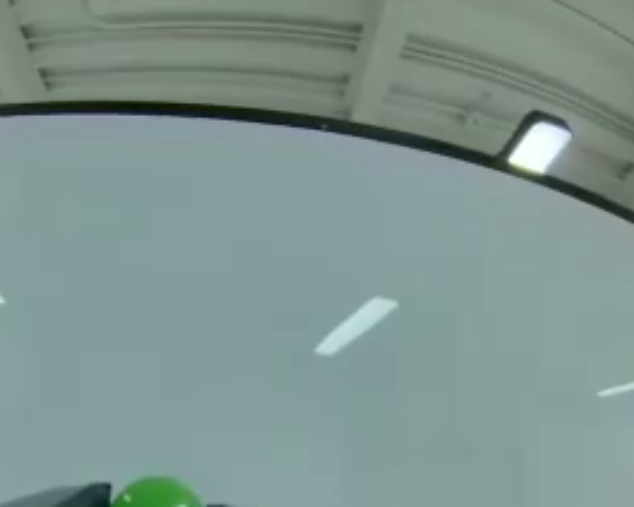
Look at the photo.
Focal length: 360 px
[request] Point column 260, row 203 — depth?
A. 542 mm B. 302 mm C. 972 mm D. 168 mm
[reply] B.
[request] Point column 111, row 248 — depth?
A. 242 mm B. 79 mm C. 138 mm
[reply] A.
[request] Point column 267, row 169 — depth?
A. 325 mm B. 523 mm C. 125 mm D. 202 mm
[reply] A.
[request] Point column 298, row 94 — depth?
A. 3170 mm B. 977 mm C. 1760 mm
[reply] C.
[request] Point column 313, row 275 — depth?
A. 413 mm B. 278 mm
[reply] B.
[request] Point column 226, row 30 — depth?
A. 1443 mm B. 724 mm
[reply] A.
